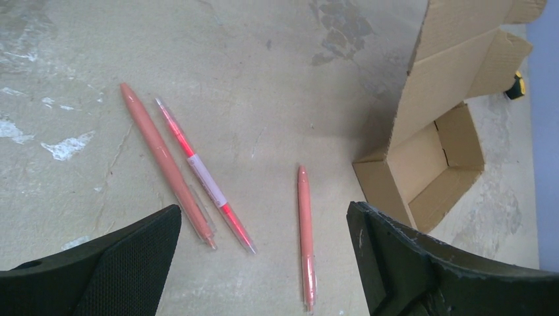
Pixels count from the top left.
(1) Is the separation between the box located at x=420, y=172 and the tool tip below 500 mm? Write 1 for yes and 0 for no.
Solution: 1
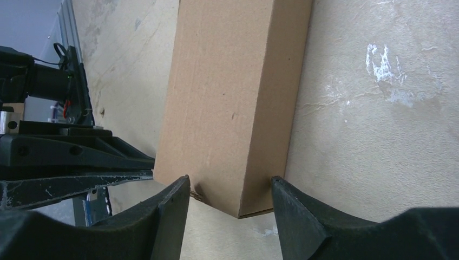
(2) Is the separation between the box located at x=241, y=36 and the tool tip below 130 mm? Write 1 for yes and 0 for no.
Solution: 1
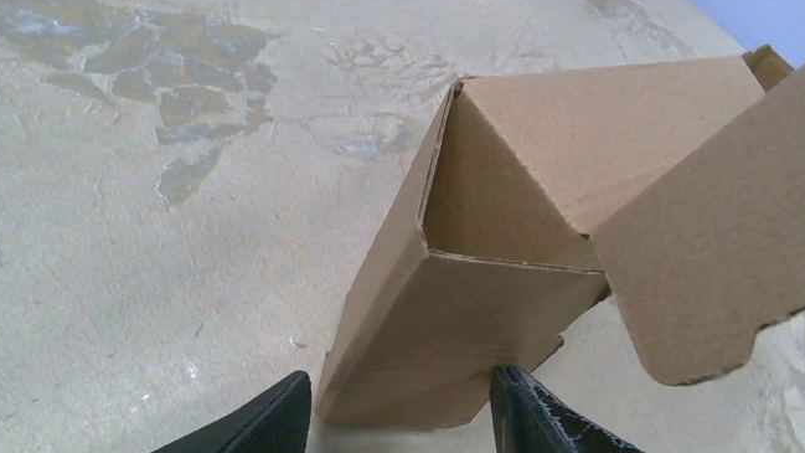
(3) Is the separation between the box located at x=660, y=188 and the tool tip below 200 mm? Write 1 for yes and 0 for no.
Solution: 1
